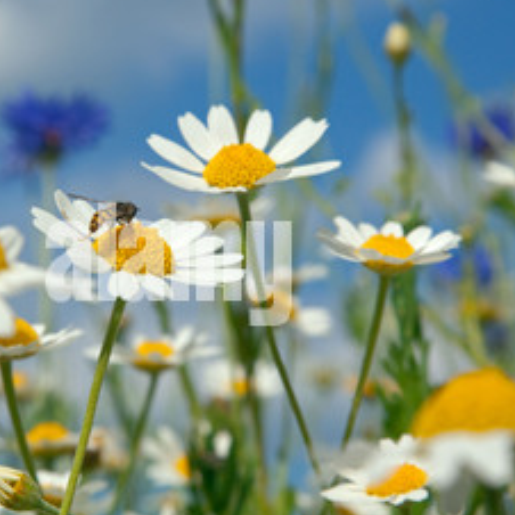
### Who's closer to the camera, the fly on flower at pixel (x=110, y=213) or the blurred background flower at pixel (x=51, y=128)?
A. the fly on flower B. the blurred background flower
A.

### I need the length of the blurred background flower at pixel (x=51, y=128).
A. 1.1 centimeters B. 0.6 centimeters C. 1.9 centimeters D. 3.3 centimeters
D.

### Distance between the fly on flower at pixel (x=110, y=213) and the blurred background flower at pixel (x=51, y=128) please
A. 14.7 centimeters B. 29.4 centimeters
B.

